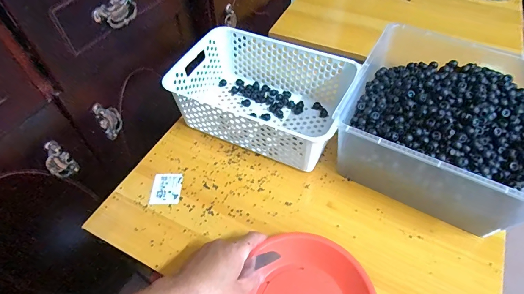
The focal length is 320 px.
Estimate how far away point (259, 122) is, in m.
0.553
